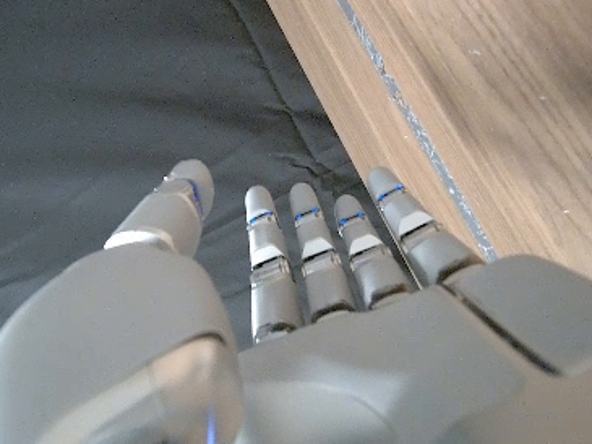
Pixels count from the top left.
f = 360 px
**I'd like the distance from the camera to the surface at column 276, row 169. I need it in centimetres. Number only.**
59.2

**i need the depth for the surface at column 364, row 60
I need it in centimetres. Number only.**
32.6

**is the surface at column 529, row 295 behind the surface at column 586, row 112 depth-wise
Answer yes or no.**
no

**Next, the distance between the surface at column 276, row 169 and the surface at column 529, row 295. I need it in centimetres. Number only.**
53.9

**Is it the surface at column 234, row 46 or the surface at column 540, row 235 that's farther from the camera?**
surface at column 234, row 46

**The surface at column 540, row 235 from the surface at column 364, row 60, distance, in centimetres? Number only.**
19.8

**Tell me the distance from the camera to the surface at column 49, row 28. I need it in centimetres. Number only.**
66.3

